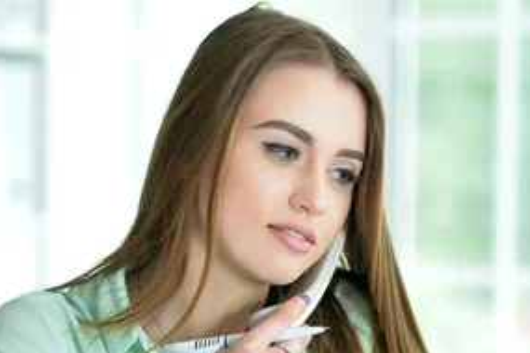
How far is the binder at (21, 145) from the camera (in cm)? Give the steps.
Opposite edges: (22, 60), (24, 203)
True size ≈ 30.6 cm
Apparent size = √((24 - 22)² + (203 - 60)²) = 143 px
Focal length ≈ 2830 px
Depth = focal length · true size / apparent size = 2830 · 30.6 / 143 = 605.6 cm
